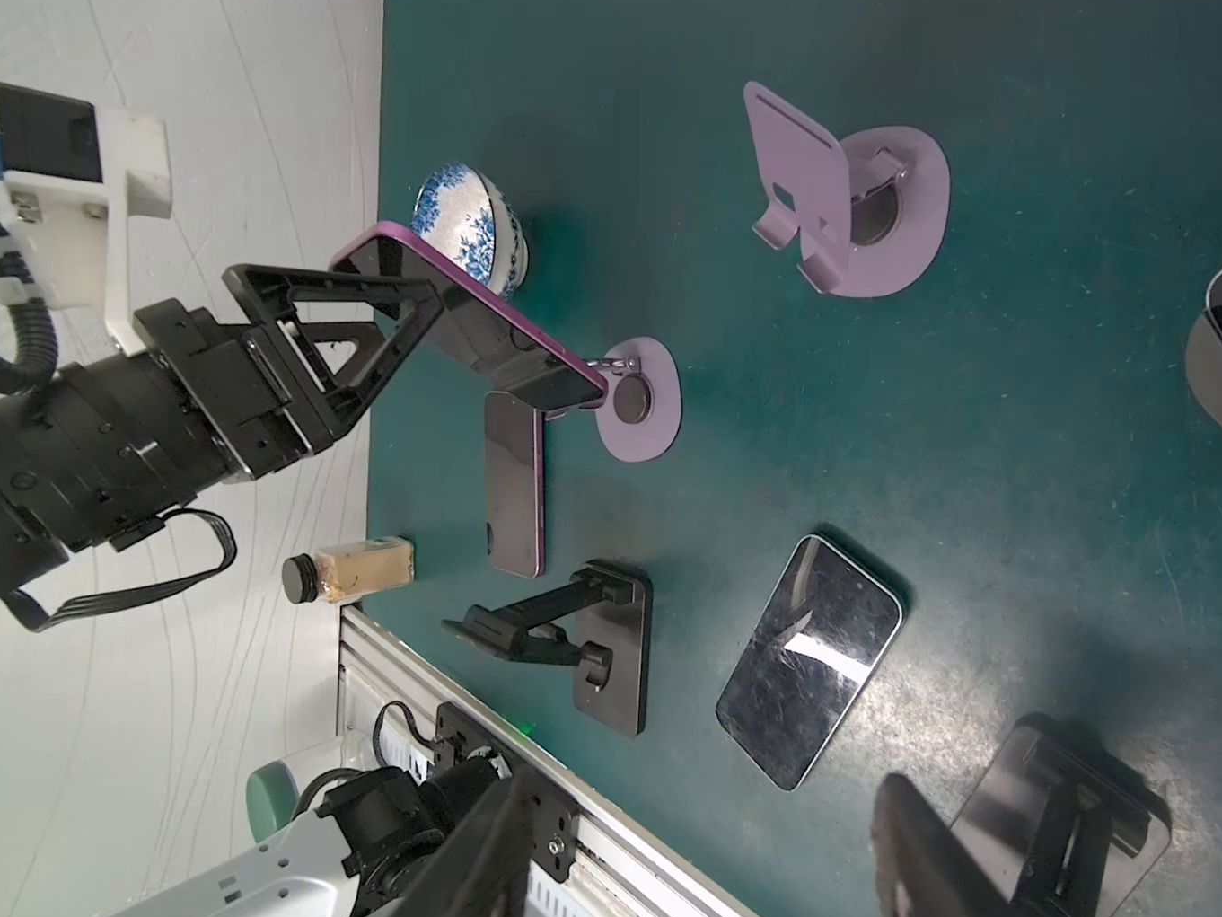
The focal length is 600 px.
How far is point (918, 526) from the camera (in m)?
0.329
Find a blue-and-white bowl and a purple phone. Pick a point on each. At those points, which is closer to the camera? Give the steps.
Blue-and-white bowl: at (464, 216), depth ≈ 46.0 cm
Purple phone: at (482, 332), depth ≈ 32.9 cm
Depths: 32.9 < 46.0
Closer to the camera: purple phone
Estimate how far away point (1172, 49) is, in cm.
25.8
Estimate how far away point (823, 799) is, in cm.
37.1
